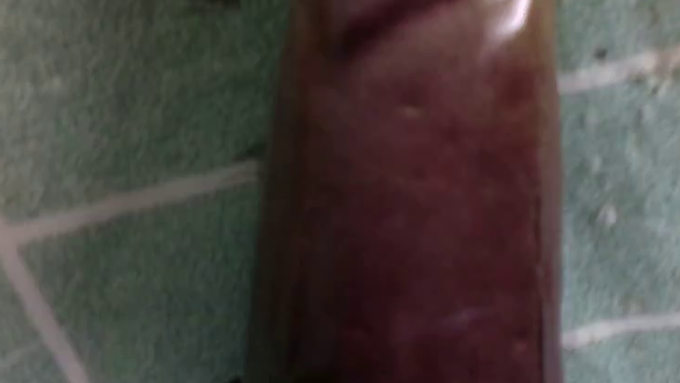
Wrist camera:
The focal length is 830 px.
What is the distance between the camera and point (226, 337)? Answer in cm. 11.8
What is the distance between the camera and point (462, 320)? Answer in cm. 8.2
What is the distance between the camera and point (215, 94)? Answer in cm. 10.7
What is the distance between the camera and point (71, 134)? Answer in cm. 10.7
